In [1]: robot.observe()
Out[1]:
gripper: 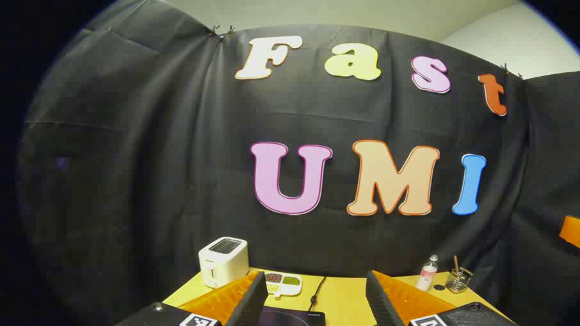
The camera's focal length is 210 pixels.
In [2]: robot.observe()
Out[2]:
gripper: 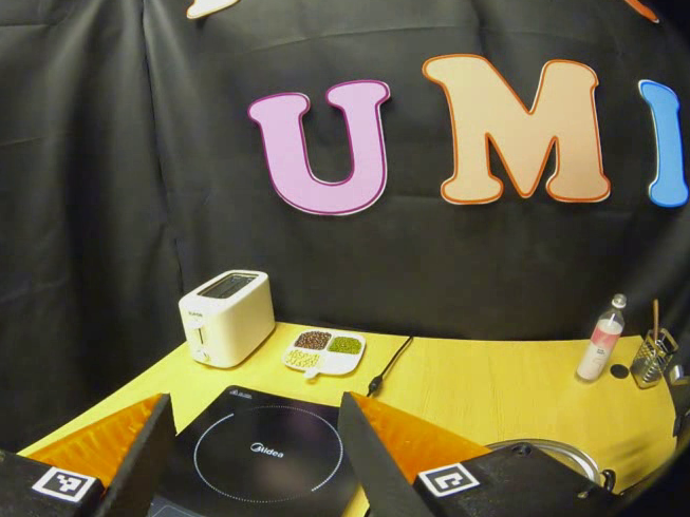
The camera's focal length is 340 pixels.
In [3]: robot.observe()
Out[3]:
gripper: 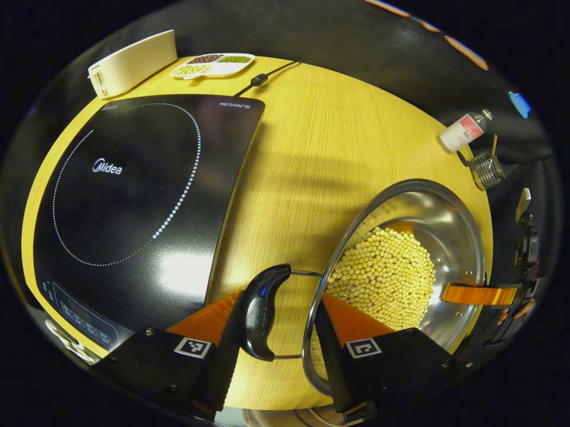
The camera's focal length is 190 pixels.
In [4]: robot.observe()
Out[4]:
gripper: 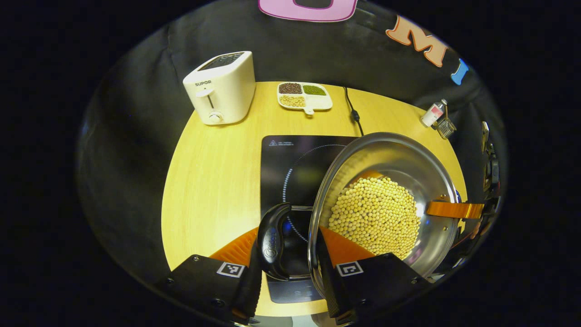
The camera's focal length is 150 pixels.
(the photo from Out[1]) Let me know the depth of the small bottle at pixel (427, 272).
Roughly 48.2 cm.

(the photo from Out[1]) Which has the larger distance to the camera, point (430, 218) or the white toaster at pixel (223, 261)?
Point (430, 218).

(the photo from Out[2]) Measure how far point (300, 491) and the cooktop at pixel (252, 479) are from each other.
Roughly 6.0 cm.

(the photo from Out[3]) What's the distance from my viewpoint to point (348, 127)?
Roughly 26.2 cm.

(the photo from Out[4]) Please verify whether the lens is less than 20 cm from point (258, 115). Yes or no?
No.

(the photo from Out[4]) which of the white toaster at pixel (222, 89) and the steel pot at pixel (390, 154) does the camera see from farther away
The white toaster.

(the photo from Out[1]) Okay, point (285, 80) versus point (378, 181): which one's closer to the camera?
Point (378, 181).

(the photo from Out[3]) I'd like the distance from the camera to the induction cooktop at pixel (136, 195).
Roughly 12.9 cm.

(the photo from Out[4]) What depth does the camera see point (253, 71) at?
Roughly 32.6 cm.

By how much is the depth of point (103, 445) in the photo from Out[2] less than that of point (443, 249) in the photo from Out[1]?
50.9 cm.

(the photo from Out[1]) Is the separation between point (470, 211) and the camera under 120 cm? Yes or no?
Yes.

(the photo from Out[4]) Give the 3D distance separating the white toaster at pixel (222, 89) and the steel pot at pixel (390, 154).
Roughly 32.1 cm.

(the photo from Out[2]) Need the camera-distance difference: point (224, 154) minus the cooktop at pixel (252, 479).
Roughly 36.2 cm.

